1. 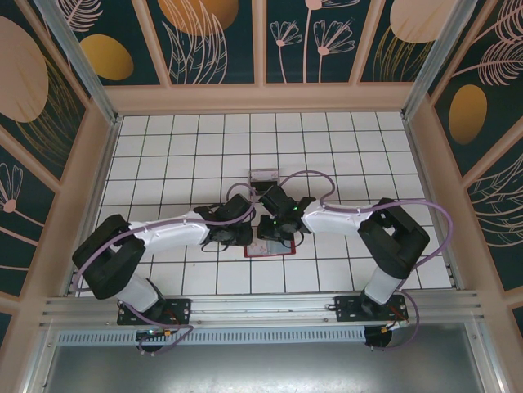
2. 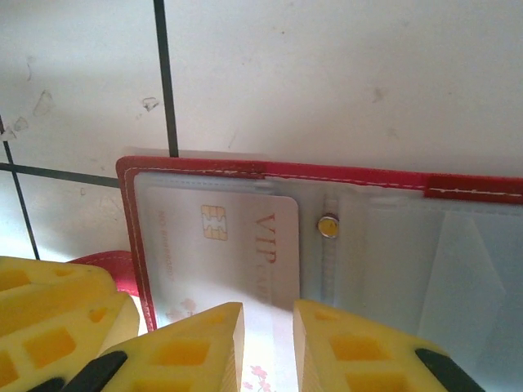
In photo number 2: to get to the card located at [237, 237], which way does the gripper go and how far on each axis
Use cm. left by 0.9 cm, up by 1.8 cm, forward by 1.6 cm
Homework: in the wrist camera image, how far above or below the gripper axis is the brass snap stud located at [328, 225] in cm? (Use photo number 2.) up by 2.7 cm
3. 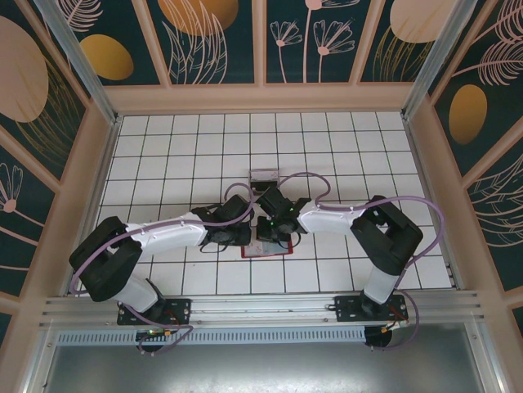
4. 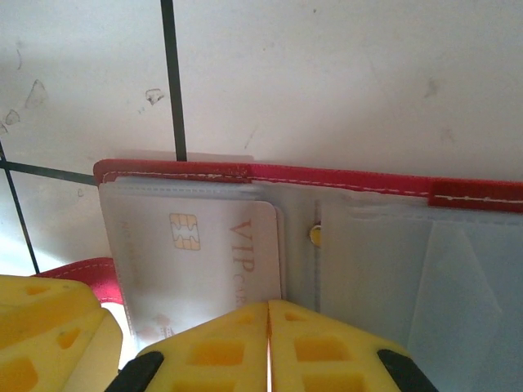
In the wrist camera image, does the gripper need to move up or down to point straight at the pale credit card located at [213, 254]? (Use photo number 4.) up
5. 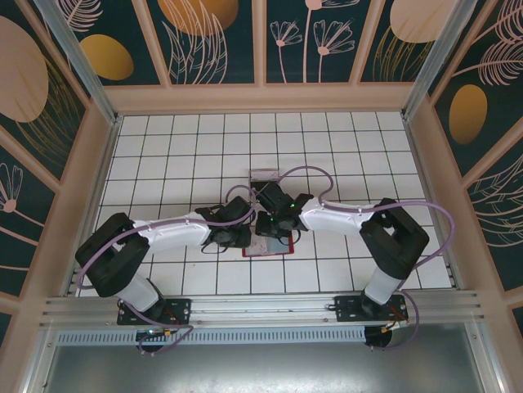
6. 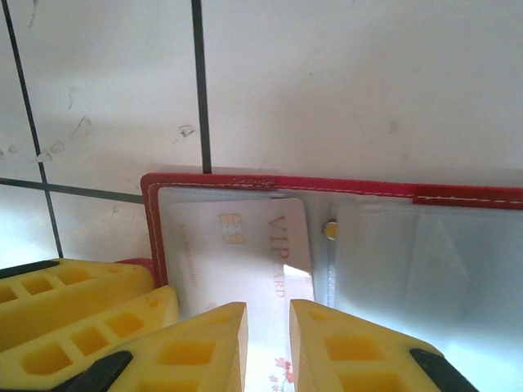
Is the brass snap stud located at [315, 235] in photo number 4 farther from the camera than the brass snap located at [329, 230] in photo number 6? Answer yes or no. no
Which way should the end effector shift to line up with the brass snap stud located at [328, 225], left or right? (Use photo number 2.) right
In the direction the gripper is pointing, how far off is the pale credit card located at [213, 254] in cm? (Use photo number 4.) about 0.8 cm
